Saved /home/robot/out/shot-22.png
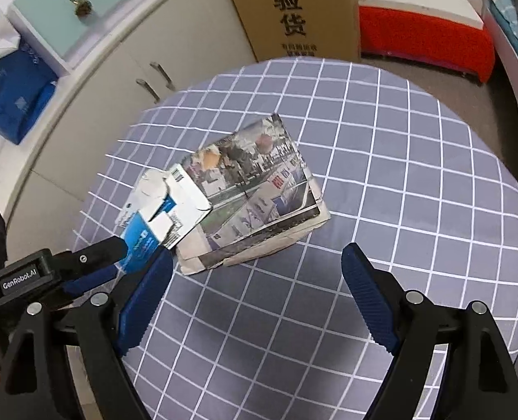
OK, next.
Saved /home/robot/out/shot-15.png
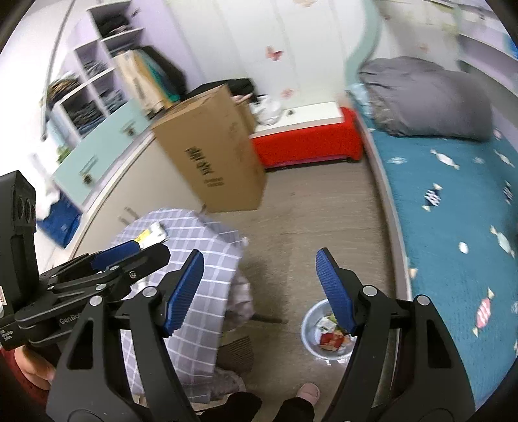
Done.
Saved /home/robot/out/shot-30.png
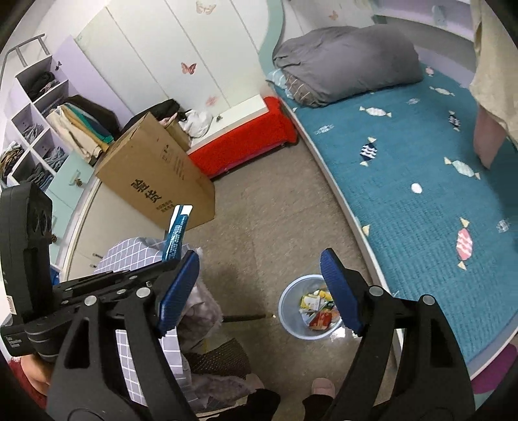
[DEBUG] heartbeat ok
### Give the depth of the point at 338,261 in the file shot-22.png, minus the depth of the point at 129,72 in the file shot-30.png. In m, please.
-0.879 metres.

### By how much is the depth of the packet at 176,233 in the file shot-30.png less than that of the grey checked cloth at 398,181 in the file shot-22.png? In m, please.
0.044 metres.

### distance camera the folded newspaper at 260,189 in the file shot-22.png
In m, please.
About 0.216 metres.

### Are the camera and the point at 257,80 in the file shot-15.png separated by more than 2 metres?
No.

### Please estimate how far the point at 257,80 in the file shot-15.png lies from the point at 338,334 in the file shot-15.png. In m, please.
About 1.734 metres.

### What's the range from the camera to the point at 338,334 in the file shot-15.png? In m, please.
About 0.686 metres.

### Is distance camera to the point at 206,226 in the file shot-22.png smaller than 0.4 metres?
Yes.

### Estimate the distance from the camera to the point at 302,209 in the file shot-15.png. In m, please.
About 1.307 metres.

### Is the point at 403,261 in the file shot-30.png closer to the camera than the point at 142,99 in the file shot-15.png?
Yes.

